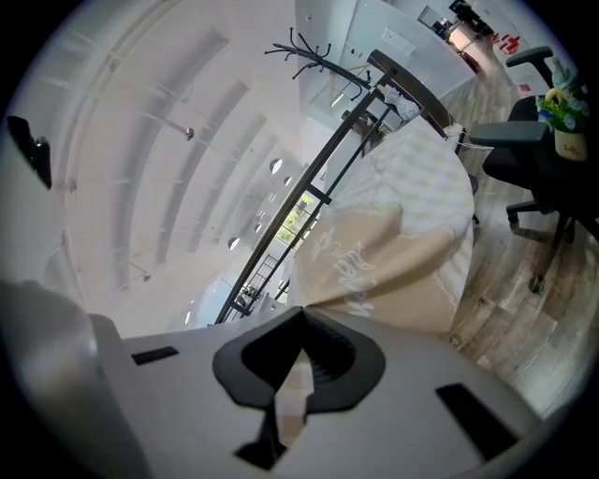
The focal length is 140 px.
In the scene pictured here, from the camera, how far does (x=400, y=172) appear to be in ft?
1.171

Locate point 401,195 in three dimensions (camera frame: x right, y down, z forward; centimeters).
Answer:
(26.0, -11.3, 31.7)

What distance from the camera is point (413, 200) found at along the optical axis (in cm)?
27.1

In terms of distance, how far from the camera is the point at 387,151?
1.644 feet

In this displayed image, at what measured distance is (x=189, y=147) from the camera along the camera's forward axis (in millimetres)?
2476

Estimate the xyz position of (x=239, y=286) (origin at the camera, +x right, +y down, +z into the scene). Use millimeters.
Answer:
(-418, 327, 884)

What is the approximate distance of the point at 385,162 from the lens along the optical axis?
1.574ft

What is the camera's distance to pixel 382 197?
0.388m

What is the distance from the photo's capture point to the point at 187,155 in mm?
2578

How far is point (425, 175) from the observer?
0.258 meters

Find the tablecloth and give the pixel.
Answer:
[374,253]
